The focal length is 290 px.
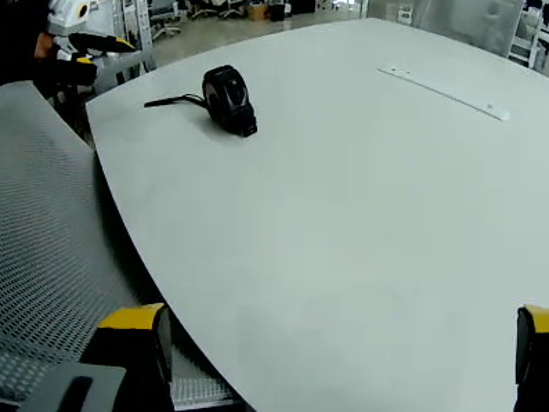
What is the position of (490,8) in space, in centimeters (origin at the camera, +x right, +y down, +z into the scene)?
(86.6, -82.3, 76.7)

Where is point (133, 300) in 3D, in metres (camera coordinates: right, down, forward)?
(-0.144, 0.095, 0.259)

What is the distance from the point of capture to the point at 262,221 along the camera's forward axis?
11.98 inches

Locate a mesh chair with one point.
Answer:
(6,208)

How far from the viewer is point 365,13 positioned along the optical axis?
3.77m

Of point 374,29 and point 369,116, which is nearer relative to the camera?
point 369,116

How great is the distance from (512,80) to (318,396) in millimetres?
896

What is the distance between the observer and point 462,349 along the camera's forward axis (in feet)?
0.60

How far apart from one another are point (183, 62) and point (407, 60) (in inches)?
23.85

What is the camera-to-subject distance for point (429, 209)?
0.961 feet

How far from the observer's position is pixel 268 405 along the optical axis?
0.18m

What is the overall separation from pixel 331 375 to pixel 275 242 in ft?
0.45

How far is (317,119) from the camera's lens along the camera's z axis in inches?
17.31

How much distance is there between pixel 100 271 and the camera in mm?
279

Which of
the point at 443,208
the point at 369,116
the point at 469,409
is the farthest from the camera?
the point at 369,116

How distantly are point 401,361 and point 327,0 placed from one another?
5.69 meters

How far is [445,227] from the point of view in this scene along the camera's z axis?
0.27 meters

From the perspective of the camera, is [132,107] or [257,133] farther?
[132,107]
